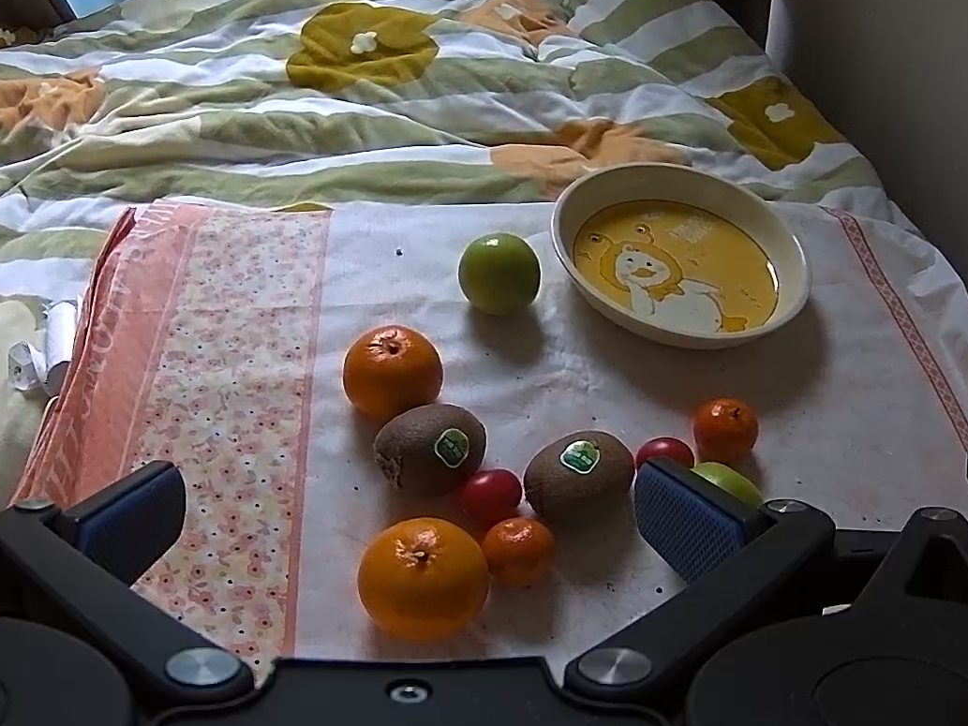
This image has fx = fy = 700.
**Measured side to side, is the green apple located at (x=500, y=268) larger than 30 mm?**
Yes.

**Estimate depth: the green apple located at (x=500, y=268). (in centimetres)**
46.0 cm.

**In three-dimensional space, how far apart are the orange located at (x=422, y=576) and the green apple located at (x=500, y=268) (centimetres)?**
22.4 cm.

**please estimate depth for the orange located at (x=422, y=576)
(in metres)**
0.301 m.

